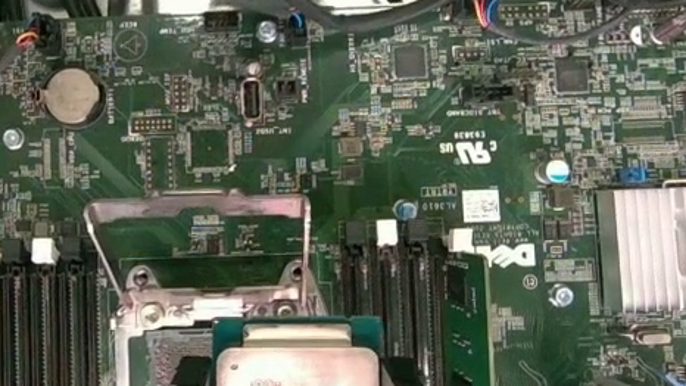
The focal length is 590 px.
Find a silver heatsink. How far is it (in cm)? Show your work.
Position in the image: (667, 249)
Edges: (665, 189), (666, 312)
Span in the image = √((666 − 665)² + (312 − 189)²) = 123 px
True span ≈ 4.1 cm
Depth = focal length × true span / span in the image = 590 × 4.1 / 123 = 19.7 cm
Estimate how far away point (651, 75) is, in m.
0.21
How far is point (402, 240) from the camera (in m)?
0.20
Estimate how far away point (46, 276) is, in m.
0.20
